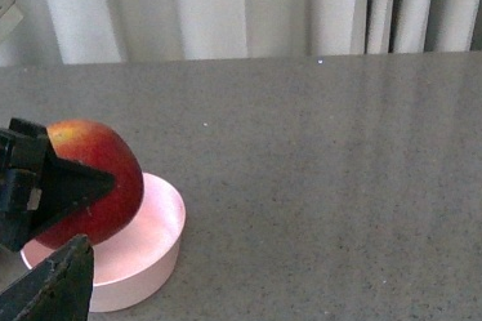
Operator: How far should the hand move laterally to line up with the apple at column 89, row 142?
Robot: left: 12.4 centimetres
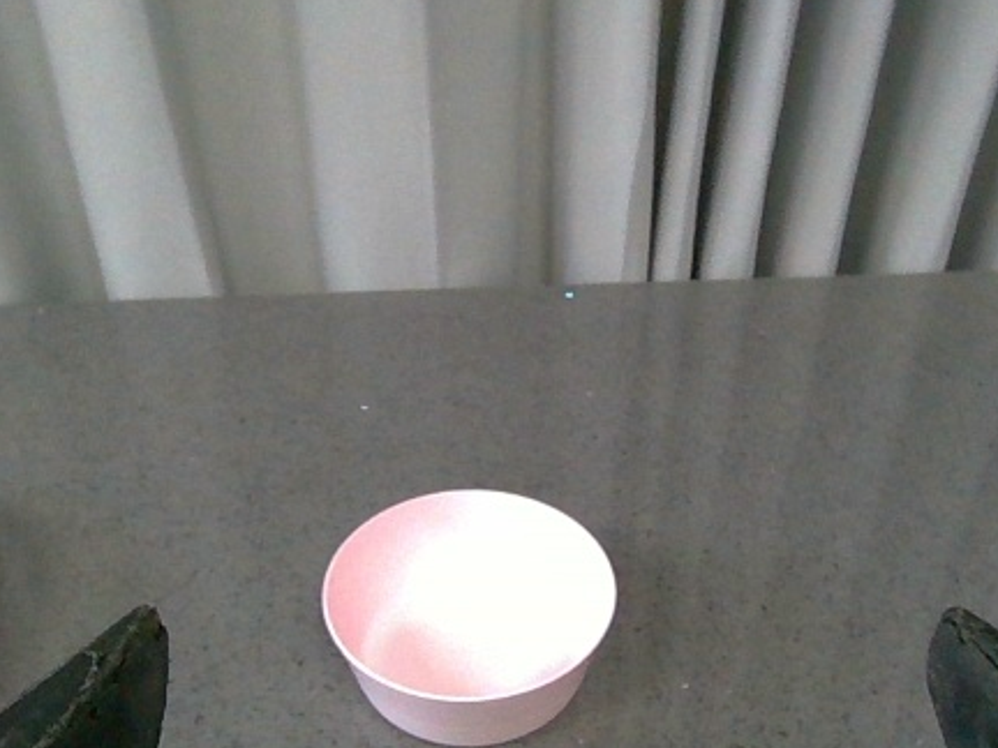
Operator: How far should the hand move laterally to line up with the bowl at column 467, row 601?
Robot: left: 1.1 centimetres
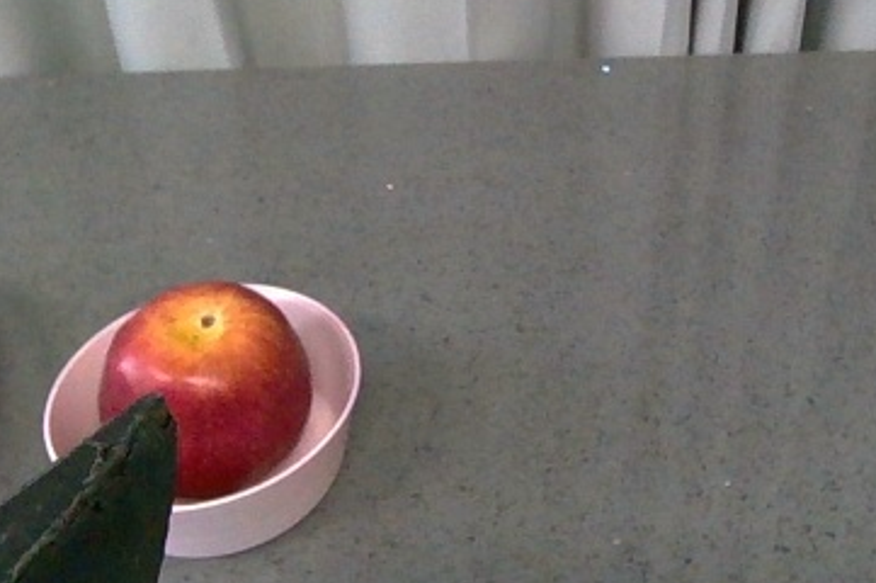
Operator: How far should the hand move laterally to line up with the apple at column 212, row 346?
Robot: left: 11.3 centimetres
